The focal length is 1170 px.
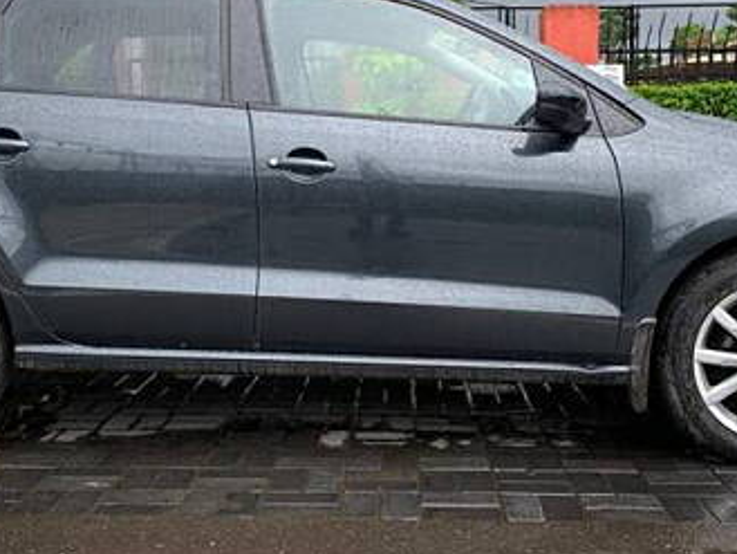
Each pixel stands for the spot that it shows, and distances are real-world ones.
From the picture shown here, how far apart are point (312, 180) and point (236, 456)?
1.10 metres

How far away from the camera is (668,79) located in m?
13.0

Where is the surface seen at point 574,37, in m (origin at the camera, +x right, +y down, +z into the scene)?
(2.32, -2.70, 12.99)

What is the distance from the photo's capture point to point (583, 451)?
449cm

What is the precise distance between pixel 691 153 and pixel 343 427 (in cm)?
175

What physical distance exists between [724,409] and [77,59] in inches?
106

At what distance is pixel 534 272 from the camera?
4111 mm

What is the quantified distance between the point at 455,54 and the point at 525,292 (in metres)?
0.91

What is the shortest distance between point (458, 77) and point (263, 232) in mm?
905

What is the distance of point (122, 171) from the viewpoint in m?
4.11

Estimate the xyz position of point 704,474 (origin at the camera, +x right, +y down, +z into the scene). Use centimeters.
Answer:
(120, 70, 422)

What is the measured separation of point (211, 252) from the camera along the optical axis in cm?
414

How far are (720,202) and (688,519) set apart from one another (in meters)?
1.09

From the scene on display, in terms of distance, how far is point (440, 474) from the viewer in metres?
4.20

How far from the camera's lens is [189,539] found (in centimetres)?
359

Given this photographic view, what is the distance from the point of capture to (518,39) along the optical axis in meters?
4.26

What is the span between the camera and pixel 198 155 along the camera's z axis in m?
4.11

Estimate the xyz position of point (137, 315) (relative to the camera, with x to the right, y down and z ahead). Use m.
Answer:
(-0.83, 0.13, 4.18)
